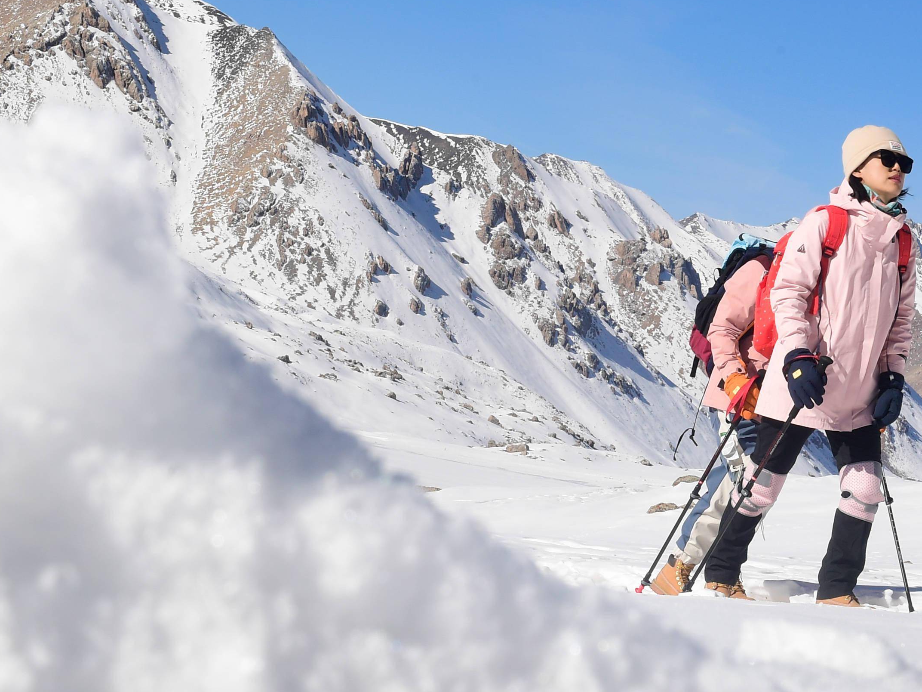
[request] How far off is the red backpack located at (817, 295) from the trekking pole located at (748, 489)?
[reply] 0.73 m
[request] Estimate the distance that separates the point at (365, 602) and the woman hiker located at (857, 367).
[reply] 3.03 m
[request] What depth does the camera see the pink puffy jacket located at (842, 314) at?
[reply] 4.16 m
